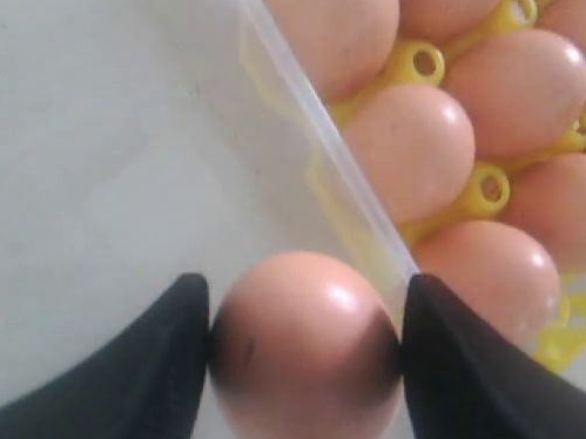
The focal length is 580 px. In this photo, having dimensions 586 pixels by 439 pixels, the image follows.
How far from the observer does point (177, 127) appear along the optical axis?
0.206m

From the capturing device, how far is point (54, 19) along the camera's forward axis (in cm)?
19.7

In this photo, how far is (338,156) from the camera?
0.171m

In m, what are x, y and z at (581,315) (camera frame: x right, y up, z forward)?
(0.104, -0.034, 0.208)

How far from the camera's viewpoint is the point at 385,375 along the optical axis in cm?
11.7

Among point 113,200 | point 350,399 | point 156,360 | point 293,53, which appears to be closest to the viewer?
point 156,360

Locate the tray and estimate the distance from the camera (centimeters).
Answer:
(493,188), 19.8 centimeters

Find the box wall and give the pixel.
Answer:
(308, 115)

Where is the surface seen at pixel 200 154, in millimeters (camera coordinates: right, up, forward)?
(-33, 23, 207)

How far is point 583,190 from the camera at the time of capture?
18.9 centimetres

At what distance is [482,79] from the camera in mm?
187

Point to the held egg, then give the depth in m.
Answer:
(304,363), 0.111 m

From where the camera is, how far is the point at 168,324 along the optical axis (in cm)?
9.4

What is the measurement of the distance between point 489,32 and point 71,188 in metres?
0.151

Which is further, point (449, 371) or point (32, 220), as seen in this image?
point (32, 220)

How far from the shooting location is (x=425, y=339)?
0.111m

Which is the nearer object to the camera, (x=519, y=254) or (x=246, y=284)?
(x=246, y=284)

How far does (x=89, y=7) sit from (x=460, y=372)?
0.174m

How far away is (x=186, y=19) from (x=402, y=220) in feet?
0.356

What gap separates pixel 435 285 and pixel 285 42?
0.086 metres
